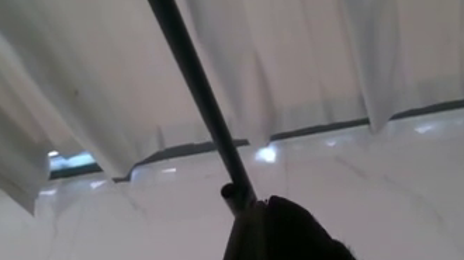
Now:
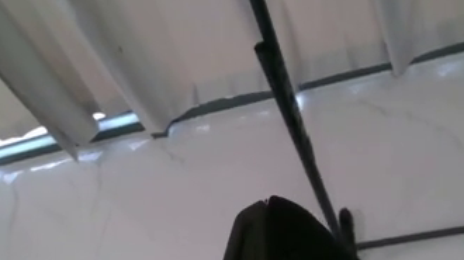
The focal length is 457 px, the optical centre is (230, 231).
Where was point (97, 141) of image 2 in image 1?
[54, 179]
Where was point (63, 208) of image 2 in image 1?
[14, 257]
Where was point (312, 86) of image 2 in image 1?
[285, 137]
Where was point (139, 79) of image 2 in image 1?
[98, 123]
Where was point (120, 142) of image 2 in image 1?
[78, 183]
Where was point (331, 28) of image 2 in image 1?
[307, 80]
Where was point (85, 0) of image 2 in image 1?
[34, 43]
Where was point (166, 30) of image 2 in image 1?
[128, 74]
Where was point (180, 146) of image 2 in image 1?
[144, 194]
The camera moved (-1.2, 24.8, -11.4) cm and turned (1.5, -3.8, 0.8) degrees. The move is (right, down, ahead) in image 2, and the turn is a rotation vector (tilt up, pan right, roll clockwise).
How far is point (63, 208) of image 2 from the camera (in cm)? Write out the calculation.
In image 1: (14, 257)
Lens distortion: small
Without the rotation = (14, 257) rotated by (-1.5, 3.8, -0.8) degrees = (50, 271)
Disparity in y = 271 - 208 = 63 px
Pixels from centre = 271 - 231 = 40 px
Depth = (focal length × move down - pixels from centre × move ahead) / disparity = (457 × 24.8 - 40 × (-11.4)) / 63 = (11333.6 - (-456)) / 63 = 11789.6 / 63 = 187.1 cm
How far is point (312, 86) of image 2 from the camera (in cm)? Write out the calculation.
In image 1: (285, 137)
Lens distortion: small
Without the rotation = (285, 137) rotated by (-1.5, 3.8, -0.8) degrees = (314, 148)
Disparity in y = 148 - 86 = 62 px
Pixels from centre = 148 - 231 = -83 px
Depth = (focal length × move down - pixels from centre × move ahead) / disparity = (457 × 24.8 - (-83) × (-11.4)) / 62 = (11333.6 - 946.2) / 62 = 10387.4 / 62 = 167.5 cm
